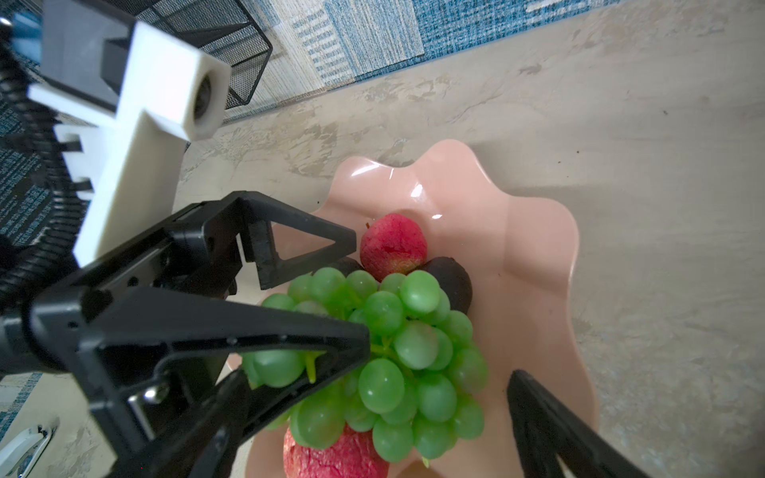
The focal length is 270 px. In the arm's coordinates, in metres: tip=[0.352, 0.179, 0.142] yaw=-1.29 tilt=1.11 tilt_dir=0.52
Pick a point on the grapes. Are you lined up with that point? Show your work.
Grapes: pixel (415, 345)
Going straight down, the gripper lands at: (395, 394)
Gap right in the picture ~ 0.008 m
Gap up in the picture ~ 0.018 m
Picture right, in the arm's axes = (cos(yaw), sin(yaw)) = (cos(-1.29), sin(-1.29)) = (0.277, -0.961)
Picture up, in the arm's axes = (-sin(yaw), cos(yaw)) = (0.961, 0.277)
Move = gap right * picture right + gap up * picture up = 0.008 * (0.277, -0.961) + 0.018 * (0.961, 0.277) = (0.020, -0.003) m
Goal = tip + move = (0.352, 0.179) + (0.020, -0.003) = (0.372, 0.176) m
Distance to move = sqrt(0.020**2 + (-0.003)**2) = 0.02022 m
Lined up (within 0.02 m)? 0.02022 >= 0.02, so no
